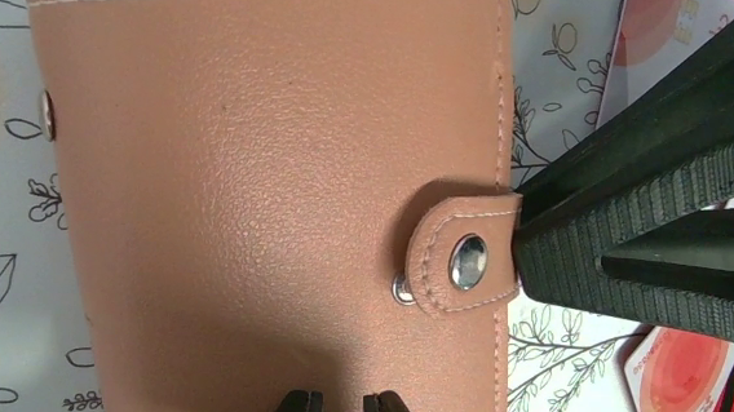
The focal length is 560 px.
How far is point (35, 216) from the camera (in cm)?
8.1
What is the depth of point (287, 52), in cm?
7.5
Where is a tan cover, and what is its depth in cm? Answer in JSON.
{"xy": [284, 101], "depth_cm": 7.7}
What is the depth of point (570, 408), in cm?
16.6
